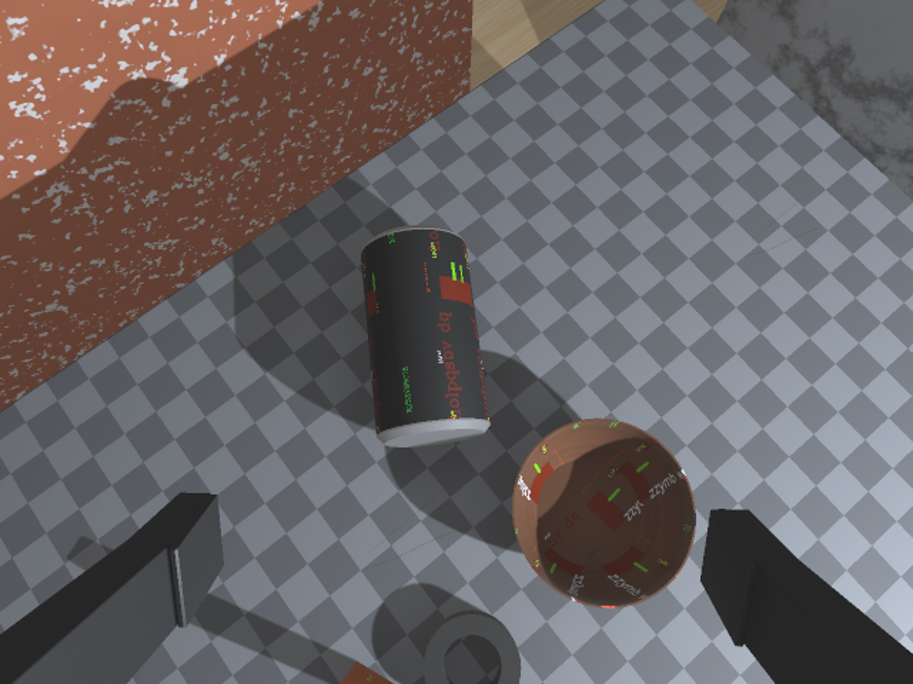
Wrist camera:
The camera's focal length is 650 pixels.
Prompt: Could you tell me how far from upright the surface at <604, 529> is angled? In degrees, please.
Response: 90°

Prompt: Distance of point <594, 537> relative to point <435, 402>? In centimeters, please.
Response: 13.1 centimetres

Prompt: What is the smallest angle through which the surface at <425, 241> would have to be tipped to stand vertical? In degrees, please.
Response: 76°

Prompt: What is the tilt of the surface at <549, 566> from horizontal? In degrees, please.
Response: 62°

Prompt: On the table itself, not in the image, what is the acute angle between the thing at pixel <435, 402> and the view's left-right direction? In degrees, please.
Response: 83°

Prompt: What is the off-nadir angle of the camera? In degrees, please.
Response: 16°

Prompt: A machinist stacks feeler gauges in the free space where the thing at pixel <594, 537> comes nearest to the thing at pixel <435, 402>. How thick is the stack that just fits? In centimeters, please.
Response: 2.8 centimetres

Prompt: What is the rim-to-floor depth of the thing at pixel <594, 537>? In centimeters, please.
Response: 4.1 centimetres

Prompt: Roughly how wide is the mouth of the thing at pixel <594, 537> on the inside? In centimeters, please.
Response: 9.7 centimetres

